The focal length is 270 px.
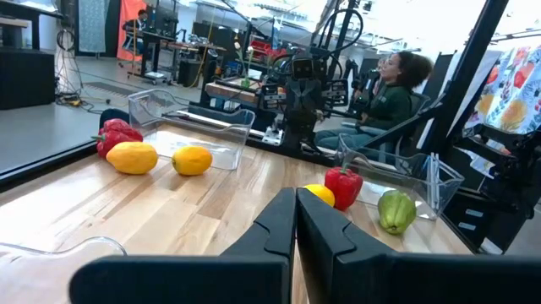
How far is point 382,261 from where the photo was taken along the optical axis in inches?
1.61

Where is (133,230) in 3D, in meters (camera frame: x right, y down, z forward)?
(-0.178, 0.098, 0.348)

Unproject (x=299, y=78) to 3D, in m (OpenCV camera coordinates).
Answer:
(0.059, -0.163, 0.591)

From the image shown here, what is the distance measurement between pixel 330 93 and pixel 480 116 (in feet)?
10.71

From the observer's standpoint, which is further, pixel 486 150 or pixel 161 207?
pixel 486 150

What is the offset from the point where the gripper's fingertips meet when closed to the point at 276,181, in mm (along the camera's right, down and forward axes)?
(0, 41, 480)

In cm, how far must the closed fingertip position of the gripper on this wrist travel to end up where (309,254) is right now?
3.0

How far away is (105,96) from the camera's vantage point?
396.2 centimetres

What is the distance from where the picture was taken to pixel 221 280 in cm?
3.5

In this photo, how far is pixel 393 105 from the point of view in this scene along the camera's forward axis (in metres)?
2.14

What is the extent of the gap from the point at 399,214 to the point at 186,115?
0.65m

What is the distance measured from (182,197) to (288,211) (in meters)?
0.40

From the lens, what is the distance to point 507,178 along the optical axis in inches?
29.08

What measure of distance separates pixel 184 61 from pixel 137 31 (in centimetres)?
92.2

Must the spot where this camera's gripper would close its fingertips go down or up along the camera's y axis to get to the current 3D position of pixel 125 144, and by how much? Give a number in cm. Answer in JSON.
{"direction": "up", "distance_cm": 3.5}

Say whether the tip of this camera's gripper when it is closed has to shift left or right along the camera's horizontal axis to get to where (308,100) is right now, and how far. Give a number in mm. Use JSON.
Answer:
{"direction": "right", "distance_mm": 68}

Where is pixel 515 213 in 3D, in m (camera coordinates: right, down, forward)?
(0.673, 0.163, 0.750)

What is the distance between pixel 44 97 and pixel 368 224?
12.701ft

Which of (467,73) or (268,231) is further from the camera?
(467,73)

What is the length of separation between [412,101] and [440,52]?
288.9 centimetres

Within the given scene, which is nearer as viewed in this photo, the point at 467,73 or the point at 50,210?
the point at 50,210

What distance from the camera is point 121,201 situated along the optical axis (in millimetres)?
398

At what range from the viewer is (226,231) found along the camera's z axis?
0.39 metres

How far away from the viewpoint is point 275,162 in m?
0.70

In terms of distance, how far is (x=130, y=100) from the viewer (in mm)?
569

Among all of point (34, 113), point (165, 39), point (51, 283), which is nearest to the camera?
point (51, 283)

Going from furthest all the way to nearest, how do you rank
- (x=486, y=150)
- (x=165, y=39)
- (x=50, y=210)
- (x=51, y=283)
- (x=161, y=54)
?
(x=161, y=54), (x=165, y=39), (x=486, y=150), (x=50, y=210), (x=51, y=283)
